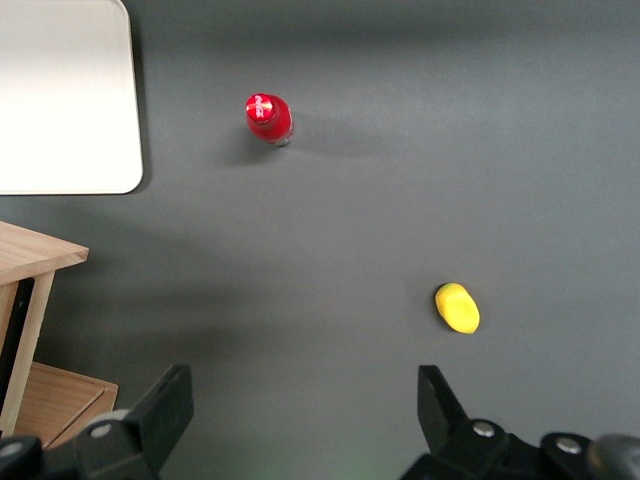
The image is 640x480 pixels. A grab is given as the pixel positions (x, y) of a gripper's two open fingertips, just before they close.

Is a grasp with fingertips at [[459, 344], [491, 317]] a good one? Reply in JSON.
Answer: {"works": false, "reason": "misses"}

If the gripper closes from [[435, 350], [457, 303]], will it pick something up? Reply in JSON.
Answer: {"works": false, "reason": "finger_hits_object"}

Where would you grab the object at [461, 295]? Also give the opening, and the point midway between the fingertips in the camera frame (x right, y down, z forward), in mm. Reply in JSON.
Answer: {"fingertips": [[435, 318], [475, 296]], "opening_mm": 72, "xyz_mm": [205, 105, 605]}

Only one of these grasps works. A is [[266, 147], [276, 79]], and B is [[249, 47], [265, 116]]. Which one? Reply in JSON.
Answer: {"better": "A", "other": "finger_hits_object"}

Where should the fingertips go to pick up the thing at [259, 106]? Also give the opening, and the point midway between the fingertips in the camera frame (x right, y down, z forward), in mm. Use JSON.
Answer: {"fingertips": [[238, 117], [293, 115]], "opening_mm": 59, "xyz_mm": [-63, -133, 412]}

